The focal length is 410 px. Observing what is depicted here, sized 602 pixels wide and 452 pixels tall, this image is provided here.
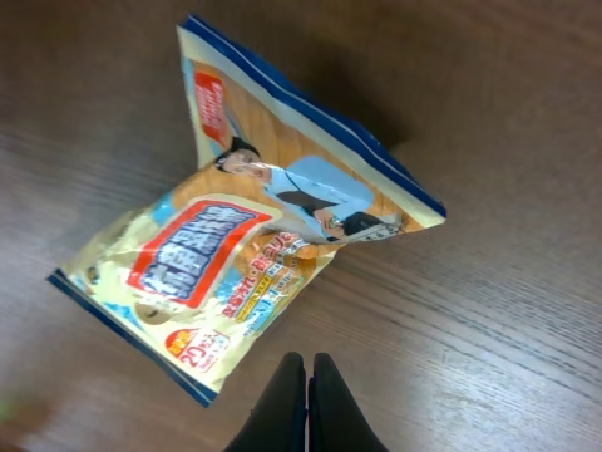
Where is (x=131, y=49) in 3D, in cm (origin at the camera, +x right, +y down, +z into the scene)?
(-9.5, -9.9, 22.7)

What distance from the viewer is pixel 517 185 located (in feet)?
0.70

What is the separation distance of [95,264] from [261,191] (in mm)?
118

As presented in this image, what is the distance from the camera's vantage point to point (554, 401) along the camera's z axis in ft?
0.83

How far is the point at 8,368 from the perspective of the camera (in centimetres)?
34.4

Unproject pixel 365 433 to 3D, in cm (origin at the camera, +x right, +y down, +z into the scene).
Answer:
(0.9, 3.0, 5.9)

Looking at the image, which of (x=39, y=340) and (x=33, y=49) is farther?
(x=39, y=340)

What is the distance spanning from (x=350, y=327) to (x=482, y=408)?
0.339 ft

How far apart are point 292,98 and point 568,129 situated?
0.463ft

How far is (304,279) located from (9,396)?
30.7 cm

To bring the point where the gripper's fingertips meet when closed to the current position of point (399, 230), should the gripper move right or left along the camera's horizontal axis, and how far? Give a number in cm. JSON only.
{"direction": "right", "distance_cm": 4.4}

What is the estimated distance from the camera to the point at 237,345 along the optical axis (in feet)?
0.83

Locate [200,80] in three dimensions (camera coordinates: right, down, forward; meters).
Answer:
(-0.039, -0.056, 0.156)

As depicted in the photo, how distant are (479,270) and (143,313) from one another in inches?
7.68

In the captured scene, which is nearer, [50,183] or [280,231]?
[280,231]

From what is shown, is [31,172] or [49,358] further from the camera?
[49,358]

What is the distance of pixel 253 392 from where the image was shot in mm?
300

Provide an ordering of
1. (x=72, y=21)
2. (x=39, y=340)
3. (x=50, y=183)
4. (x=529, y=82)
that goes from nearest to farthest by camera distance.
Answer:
1. (x=529, y=82)
2. (x=72, y=21)
3. (x=50, y=183)
4. (x=39, y=340)

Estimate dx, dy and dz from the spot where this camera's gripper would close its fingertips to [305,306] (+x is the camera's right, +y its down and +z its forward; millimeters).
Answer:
(2, 18, 169)

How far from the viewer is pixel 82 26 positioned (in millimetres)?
228

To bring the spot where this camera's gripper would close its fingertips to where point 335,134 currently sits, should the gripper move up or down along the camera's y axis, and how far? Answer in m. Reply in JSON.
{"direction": "up", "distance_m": 0.072}

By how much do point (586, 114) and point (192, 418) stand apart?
33.1 centimetres

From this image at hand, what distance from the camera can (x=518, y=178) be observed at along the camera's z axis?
211 mm

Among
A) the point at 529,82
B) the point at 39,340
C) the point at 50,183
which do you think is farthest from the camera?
the point at 39,340

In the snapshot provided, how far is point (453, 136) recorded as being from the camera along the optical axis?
21.0 centimetres

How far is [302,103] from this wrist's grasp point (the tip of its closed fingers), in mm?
109

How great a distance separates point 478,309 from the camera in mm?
241
